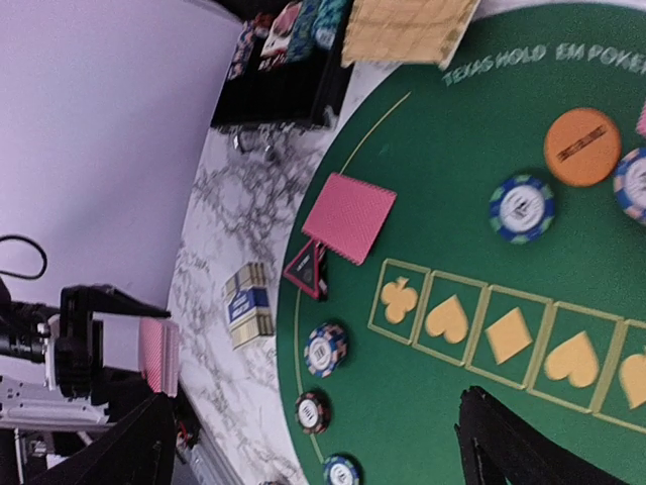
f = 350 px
Input: How far is the orange disc at pixel (581, 147) from where the picture was taken?
a) 15.9 cm
b) 7.4 cm
c) 3.5 cm
d) 1.6 cm
Output: a)
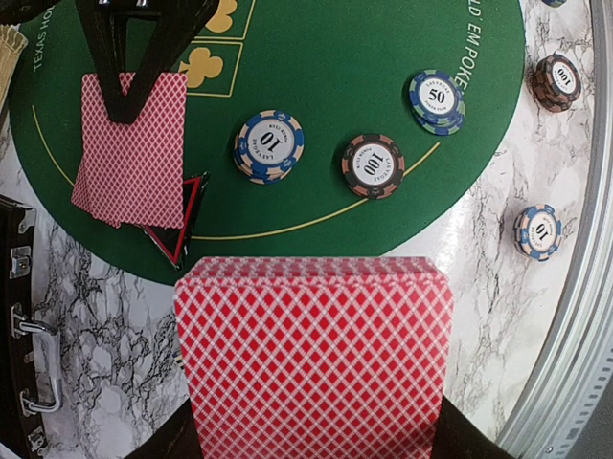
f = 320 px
Input: How far is the deck at pixel (316, 363) from where the picture was taken?
a) 12.6 cm
b) 6.7 cm
Output: b)
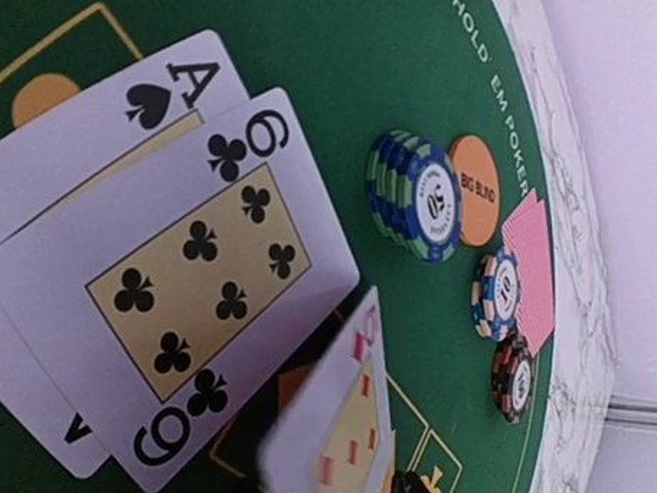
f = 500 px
Input: How far is the spot at (355, 264) from where the picture was taken?
a) 32.3 cm
b) 15.1 cm
c) 7.1 cm
d) 68.9 cm
Output: b)
